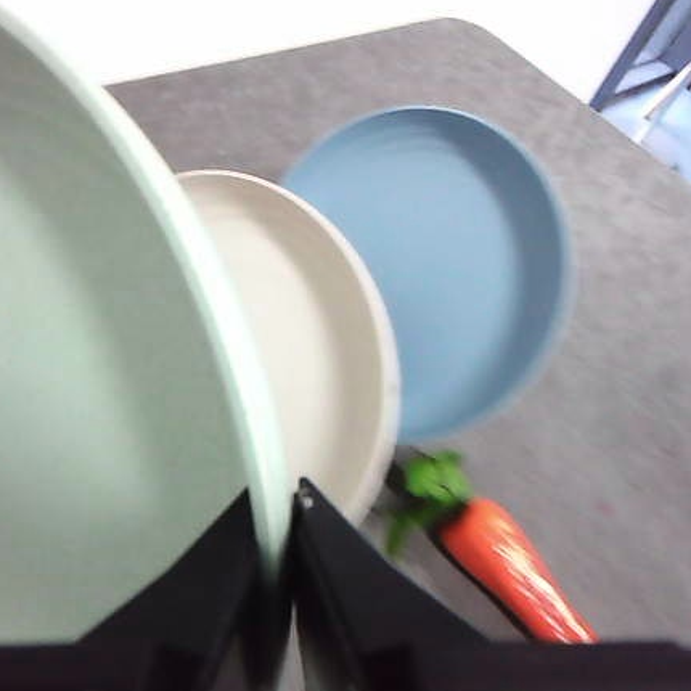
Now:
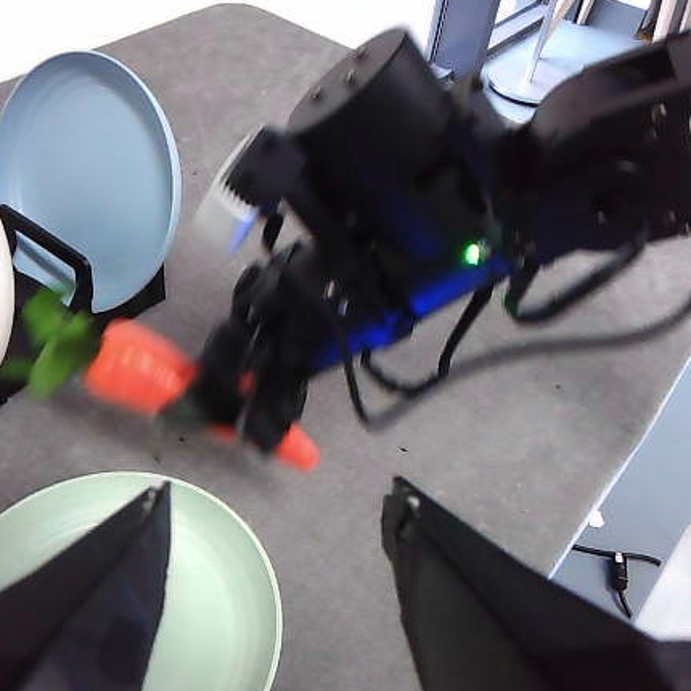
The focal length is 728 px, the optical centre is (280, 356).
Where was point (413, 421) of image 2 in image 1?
out of view
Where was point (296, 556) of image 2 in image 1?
out of view
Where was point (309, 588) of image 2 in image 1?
out of view
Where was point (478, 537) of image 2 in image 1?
on the gripper
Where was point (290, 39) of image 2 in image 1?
[530, 83]
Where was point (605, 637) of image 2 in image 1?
on the gripper
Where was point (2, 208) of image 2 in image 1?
hidden
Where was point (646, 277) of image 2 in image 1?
out of view
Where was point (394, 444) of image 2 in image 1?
out of view
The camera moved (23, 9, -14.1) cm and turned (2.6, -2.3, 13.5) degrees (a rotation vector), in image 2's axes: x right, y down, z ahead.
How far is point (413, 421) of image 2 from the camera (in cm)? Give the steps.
Match in image 1: out of view, so can't triangulate
Estimated depth ≈ 56.0 cm
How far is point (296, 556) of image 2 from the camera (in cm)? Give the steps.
Match in image 1: out of view, so can't triangulate
Estimated depth ≈ 47.7 cm
